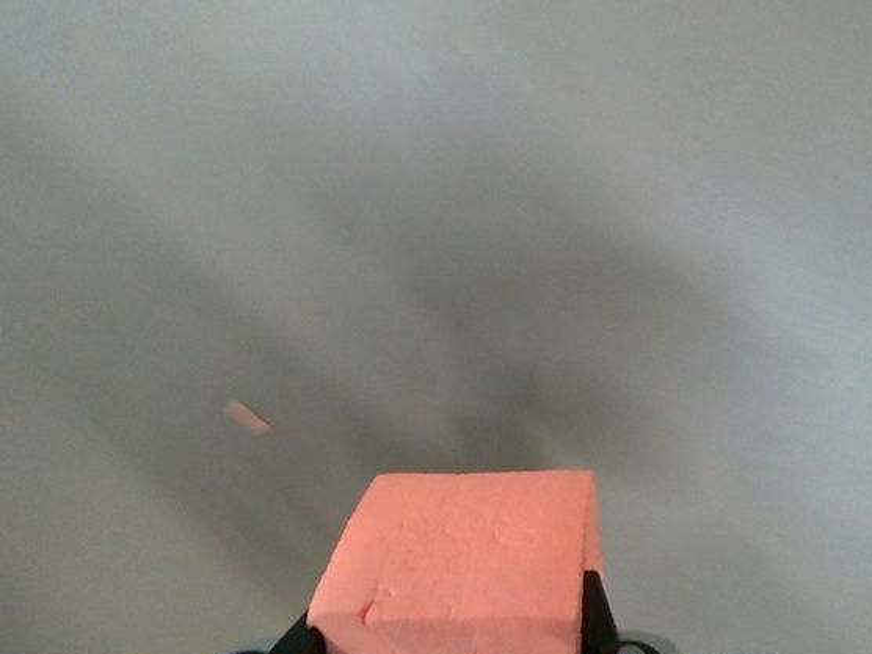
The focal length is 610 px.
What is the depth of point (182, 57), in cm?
31.0
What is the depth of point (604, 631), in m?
0.127
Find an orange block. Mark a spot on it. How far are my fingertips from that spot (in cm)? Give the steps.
Where the fingertips would meet: pixel (465, 599), depth ≈ 16.4 cm
Orange block: pixel (447, 603), depth ≈ 12.9 cm
Forward = object depth - fingertip depth = 12.9 - 16.4 = -3.5 cm
Right of the fingertips ≈ -0.2 cm
Down from the fingertips ≈ -1.2 cm
Distance = √(forward² + right² + down²) = √((-3.5)² + (-0.2)² + (-1.2)²) = 3.7 cm
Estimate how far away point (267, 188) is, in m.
0.306
